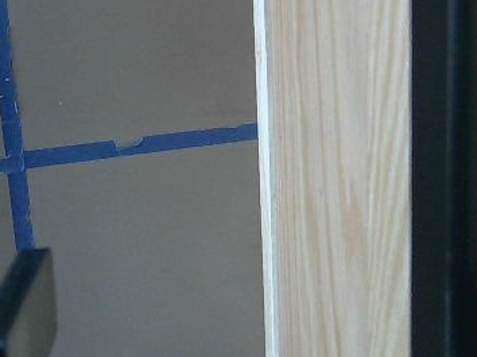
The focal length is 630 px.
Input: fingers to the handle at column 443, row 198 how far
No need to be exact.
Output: 6 centimetres
